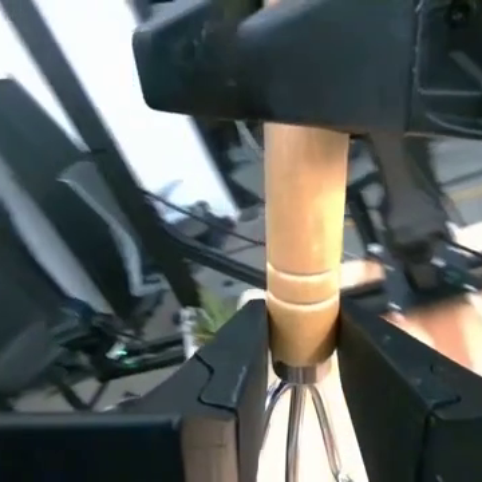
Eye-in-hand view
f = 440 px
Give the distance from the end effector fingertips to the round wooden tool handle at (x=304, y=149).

It measures 4.4 cm.

